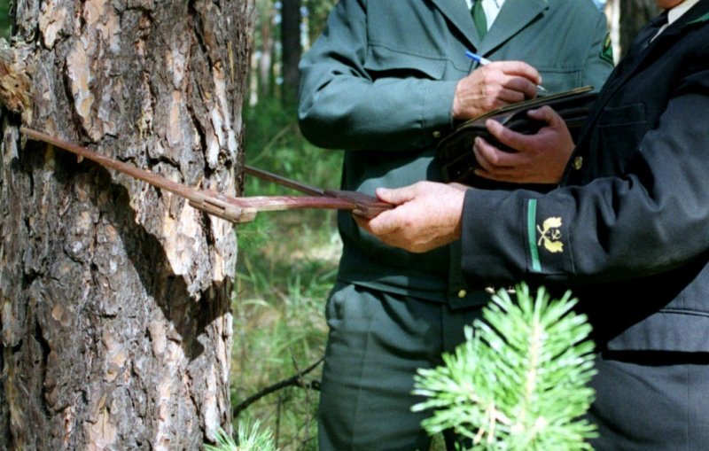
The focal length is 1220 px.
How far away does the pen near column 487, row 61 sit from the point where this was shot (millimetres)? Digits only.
1573
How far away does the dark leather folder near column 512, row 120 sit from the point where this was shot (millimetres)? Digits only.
1461
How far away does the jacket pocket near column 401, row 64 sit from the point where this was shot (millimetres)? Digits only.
1599
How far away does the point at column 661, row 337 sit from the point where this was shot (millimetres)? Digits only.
1223
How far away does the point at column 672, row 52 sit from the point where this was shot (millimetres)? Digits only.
1241
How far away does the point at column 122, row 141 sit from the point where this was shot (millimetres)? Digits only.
1285
